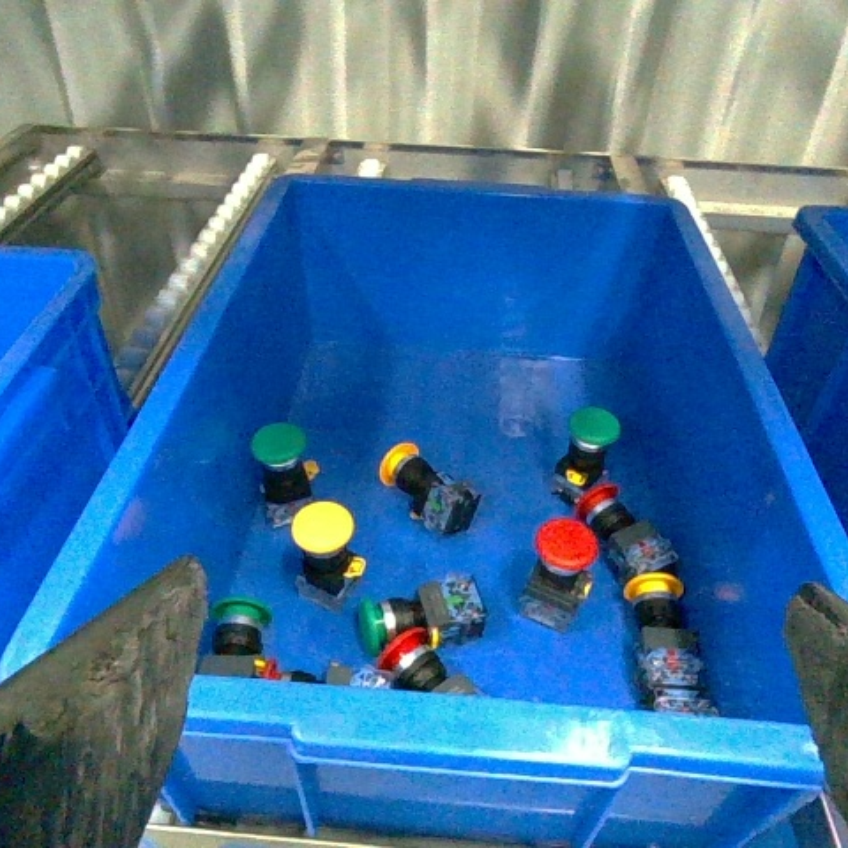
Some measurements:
Operator: check: width of the red button at [567, 546] < 0.87 in? Yes or no?
Robot: no
Operator: What distance is there between the red button at [567, 546] and the yellow button at [324, 527]?
Robot: 6.0 in
